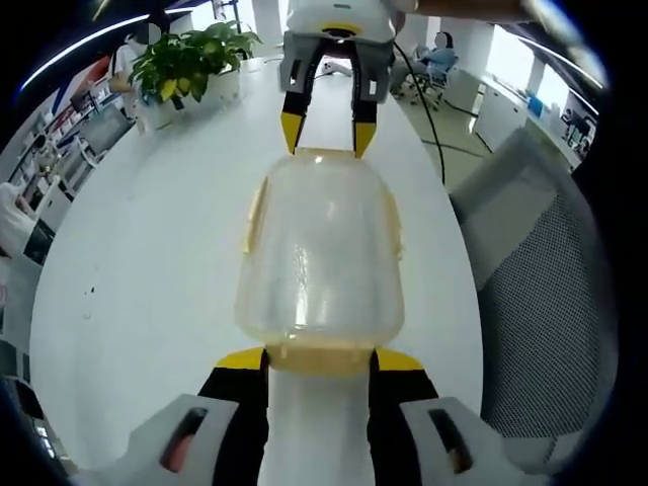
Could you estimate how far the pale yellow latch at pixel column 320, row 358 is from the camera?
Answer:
11 cm
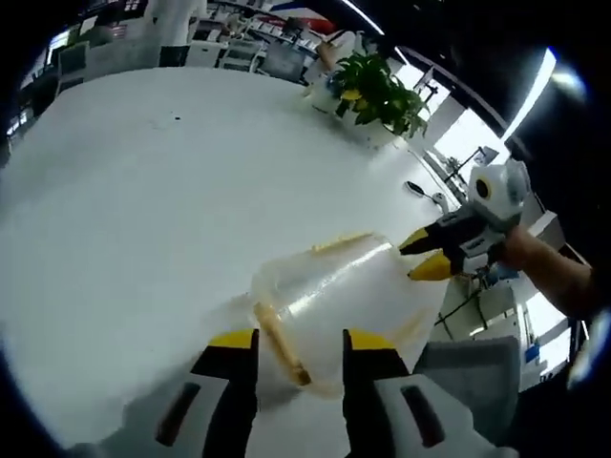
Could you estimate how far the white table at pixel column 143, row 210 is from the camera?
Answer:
18 cm
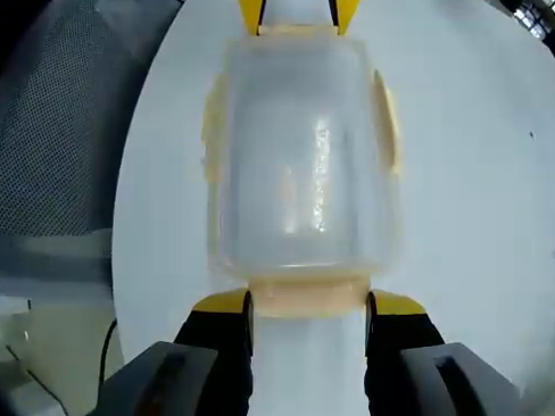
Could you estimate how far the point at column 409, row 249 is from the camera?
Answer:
20 cm
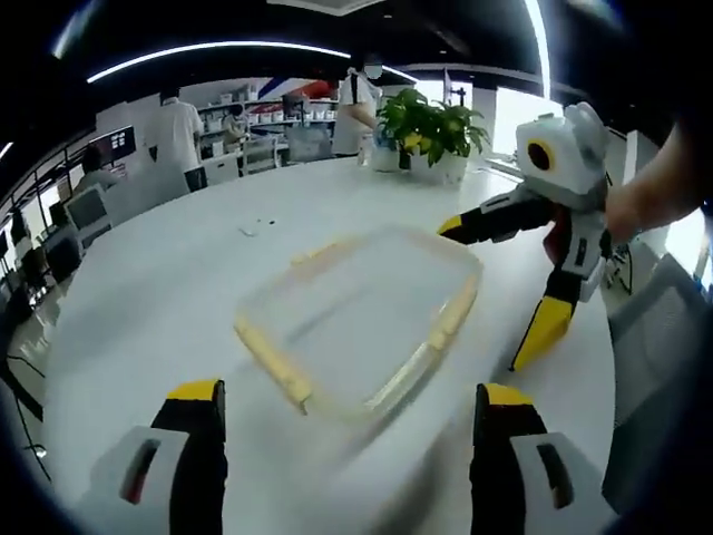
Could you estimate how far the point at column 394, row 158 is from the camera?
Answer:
83 cm
